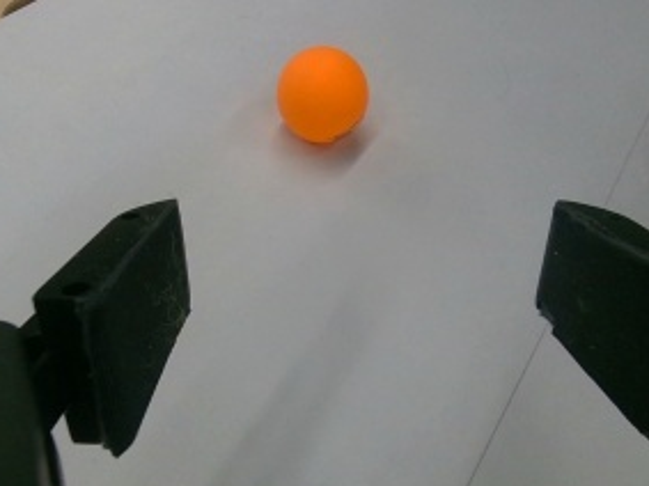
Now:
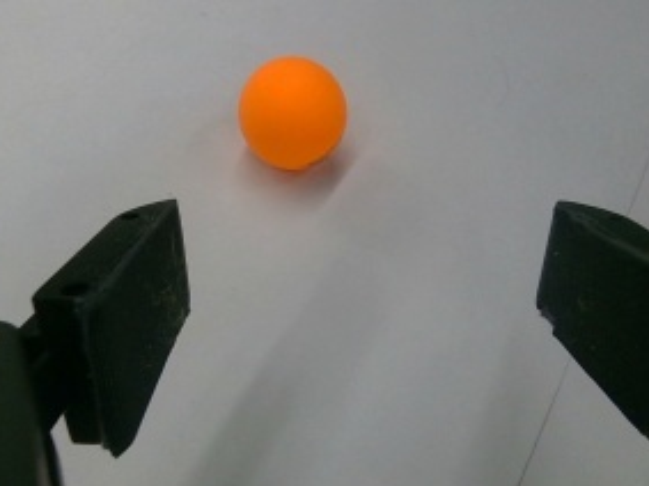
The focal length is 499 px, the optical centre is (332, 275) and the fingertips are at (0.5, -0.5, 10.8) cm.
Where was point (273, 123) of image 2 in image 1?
[305, 103]
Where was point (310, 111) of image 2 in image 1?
[337, 92]
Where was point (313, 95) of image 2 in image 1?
[339, 79]
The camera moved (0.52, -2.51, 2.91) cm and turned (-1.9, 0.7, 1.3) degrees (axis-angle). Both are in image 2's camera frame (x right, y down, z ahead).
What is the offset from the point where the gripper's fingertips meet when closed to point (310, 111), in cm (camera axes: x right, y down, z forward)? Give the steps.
Match in image 1: (337, 92)
Lens distortion: small
Corrected for the turn = (337, 92) rotated by (1.9, -0.7, -1.3) degrees = (327, 73)
Parallax in y = 73 - 111 = -38 px
Pixels from centre = 73 - 275 = -202 px
Depth = (focal length · move down - pixels from centre · move ahead) / parallax = (499 · (-2.51) - (-202) · 2.91) / (-38) = (-1252.49 - (-587.82)) / (-38) = -664.67 / (-38) = 17.5 cm
Right of the camera = (x - centre x) · depth / focal length = (310 - 332) · 17.5 / 499 = -0.8 cm
Down from the camera = (y - centre y) · depth / focal length = (111 - 275) · 17.5 / 499 = -5.8 cm
Offset = (right, down, depth) - fingertips = (-0.8, -5.8, 17.5) - (0.5, -0.5, 10.8) = (-1.3, -5.3, 6.7) cm
If I closed now, would that point be between the fingertips? no
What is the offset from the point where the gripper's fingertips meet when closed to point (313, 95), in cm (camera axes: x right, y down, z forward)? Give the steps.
Match in image 1: (339, 79)
Lens distortion: small
Corrected for the turn = (339, 79) rotated by (1.9, -0.7, -1.3) degrees = (328, 60)
Parallax in y = 60 - 95 = -35 px
Pixels from centre = 60 - 275 = -215 px
Depth = (focal length · move down - pixels from centre · move ahead) / parallax = (499 · (-2.51) - (-215) · 2.91) / (-35) = (-1252.49 - (-625.65)) / (-35) = -626.84 / (-35) = 17.9 cm
Right of the camera = (x - centre x) · depth / focal length = (313 - 332) · 17.9 / 499 = -0.7 cm
Down from the camera = (y - centre y) · depth / focal length = (95 - 275) · 17.9 / 499 = -6.5 cm
Offset = (right, down, depth) - fingertips = (-0.7, -6.5, 17.9) - (0.5, -0.5, 10.8) = (-1.2, -6.0, 7.1) cm
If I closed now, would that point be between the fingertips? no
